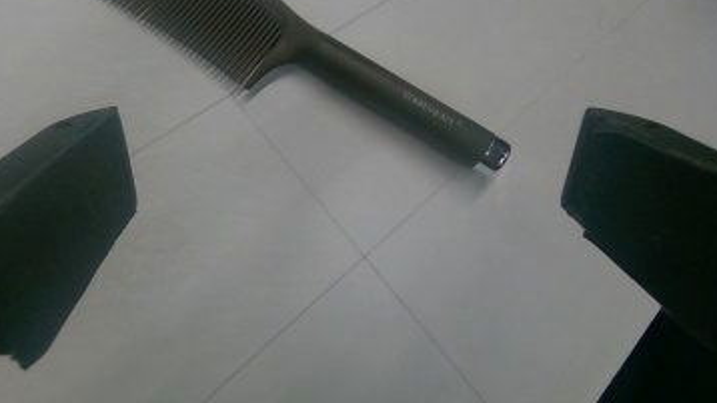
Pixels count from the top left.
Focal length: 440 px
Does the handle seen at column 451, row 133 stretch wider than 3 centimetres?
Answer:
no
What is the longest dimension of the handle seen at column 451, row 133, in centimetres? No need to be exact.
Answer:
~10 centimetres
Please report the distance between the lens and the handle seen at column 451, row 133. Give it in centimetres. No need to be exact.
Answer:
~19 centimetres
